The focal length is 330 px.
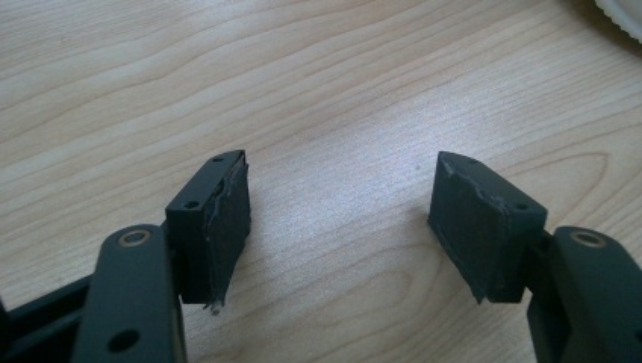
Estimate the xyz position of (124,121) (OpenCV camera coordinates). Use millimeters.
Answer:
(-76, -23, 126)

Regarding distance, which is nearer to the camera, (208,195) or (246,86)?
(208,195)

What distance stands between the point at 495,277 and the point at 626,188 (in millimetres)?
91

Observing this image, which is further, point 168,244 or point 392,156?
point 392,156

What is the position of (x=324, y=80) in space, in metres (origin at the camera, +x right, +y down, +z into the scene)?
(0.001, -0.043, 0.139)

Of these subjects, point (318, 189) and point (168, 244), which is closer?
point (168, 244)

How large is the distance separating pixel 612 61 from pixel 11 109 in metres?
0.255

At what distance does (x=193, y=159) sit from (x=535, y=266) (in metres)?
0.108

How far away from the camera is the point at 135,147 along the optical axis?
12.1cm

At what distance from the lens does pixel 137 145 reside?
0.398 feet

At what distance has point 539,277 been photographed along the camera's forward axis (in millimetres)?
65

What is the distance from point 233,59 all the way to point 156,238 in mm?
99

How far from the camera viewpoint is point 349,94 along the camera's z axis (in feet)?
0.445

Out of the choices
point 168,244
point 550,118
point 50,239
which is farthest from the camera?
point 550,118

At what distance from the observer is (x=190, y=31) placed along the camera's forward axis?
0.491 ft

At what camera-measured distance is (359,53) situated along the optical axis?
0.480 feet

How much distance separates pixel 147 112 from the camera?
12.8 centimetres

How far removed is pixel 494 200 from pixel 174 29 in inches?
5.94

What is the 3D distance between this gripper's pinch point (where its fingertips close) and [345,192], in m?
0.012

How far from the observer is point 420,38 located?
15.2cm

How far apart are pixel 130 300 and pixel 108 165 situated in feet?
0.269

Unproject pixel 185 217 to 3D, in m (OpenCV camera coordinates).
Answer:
(-0.028, 0.007, 0.068)

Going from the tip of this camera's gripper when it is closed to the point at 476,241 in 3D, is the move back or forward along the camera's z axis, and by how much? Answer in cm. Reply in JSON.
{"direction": "back", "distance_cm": 3.1}

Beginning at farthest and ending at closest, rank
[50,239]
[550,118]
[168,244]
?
[550,118] → [50,239] → [168,244]

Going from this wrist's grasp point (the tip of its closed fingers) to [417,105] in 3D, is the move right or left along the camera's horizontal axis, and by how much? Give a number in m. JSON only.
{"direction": "right", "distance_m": 0.035}

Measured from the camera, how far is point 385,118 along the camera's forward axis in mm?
131

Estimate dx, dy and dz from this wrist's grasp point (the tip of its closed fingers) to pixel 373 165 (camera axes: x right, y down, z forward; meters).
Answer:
(0.014, -0.001, 0.013)
